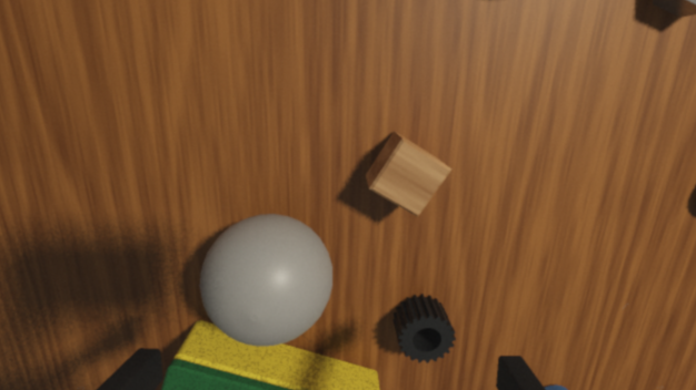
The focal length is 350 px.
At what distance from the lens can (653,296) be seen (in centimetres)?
19.7

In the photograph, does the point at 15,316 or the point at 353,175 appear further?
the point at 15,316

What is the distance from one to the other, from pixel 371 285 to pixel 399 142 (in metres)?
0.086

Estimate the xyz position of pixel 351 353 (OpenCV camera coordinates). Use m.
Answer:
(0.002, 0.094, 0.205)

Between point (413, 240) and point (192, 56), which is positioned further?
point (413, 240)

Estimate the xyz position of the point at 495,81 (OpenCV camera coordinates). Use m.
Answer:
(0.068, -0.052, 0.160)

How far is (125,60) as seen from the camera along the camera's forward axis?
0.507ft

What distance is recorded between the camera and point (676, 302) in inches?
7.80

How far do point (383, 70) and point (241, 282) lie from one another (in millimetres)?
108

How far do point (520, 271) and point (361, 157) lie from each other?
4.29 inches

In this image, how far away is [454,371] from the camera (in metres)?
0.210

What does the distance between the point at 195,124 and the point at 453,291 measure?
0.159 meters

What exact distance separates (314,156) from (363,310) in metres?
0.092

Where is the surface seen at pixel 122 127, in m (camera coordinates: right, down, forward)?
(-0.104, -0.031, 0.163)

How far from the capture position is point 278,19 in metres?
0.151

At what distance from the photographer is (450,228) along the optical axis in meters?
0.182

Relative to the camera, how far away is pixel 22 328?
19.5 cm

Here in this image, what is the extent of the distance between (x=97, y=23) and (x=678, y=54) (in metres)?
0.258

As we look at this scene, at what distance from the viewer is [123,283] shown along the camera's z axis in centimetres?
18.8

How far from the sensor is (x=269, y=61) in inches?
6.13
